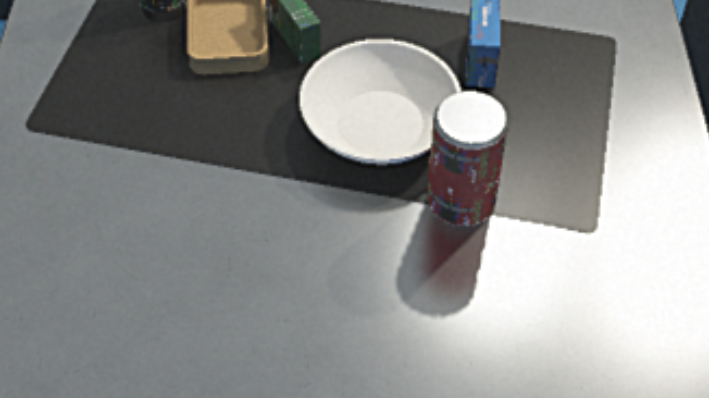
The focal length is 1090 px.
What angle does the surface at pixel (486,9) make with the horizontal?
0°.
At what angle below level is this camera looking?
53°.
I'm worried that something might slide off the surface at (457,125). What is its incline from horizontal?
1°.
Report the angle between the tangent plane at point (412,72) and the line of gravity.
43°.
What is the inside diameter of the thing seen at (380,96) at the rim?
0.153 m.
